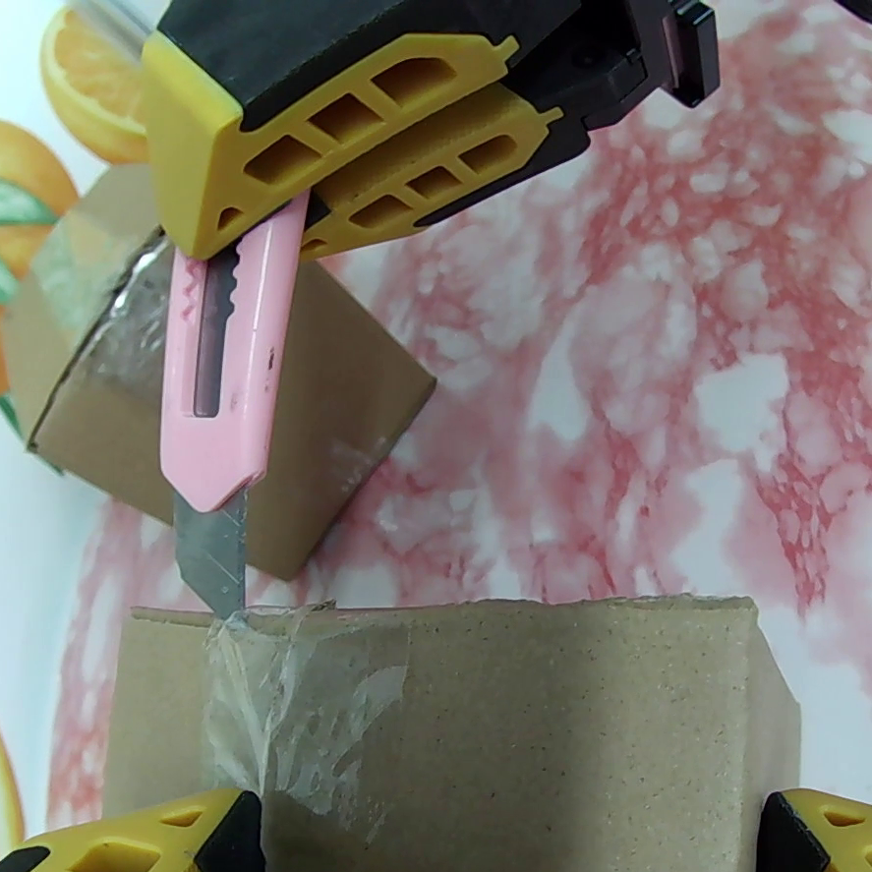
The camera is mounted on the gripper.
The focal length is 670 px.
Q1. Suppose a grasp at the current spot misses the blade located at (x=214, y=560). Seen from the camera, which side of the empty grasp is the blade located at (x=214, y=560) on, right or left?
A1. left

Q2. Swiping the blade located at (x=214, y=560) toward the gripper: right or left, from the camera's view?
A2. right

